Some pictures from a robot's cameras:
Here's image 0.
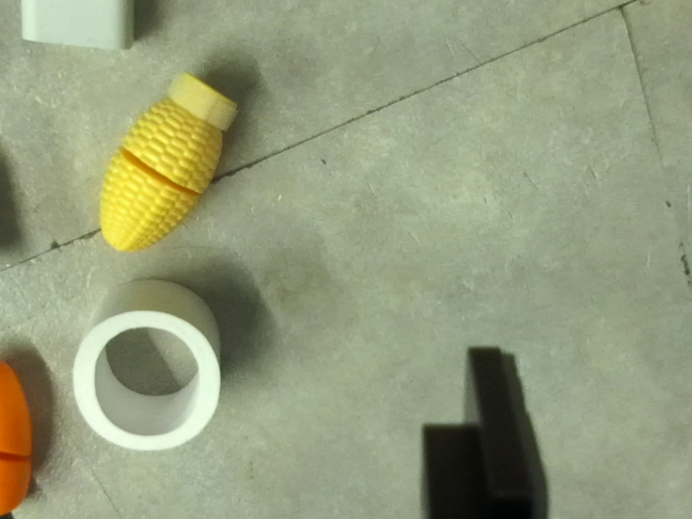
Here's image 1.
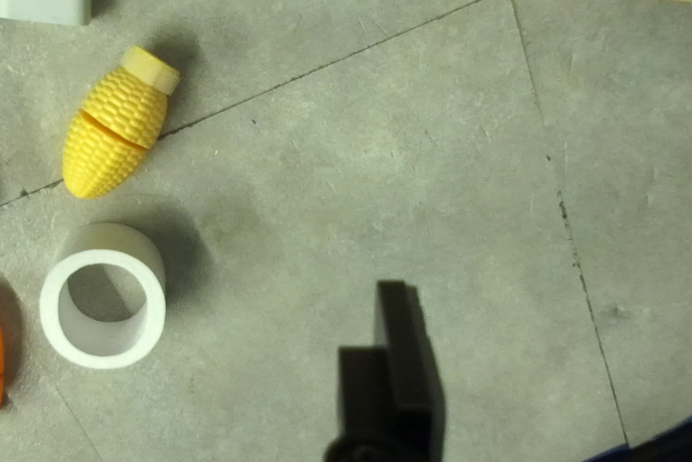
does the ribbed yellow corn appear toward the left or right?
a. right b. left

b.

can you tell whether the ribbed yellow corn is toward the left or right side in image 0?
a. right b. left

b.

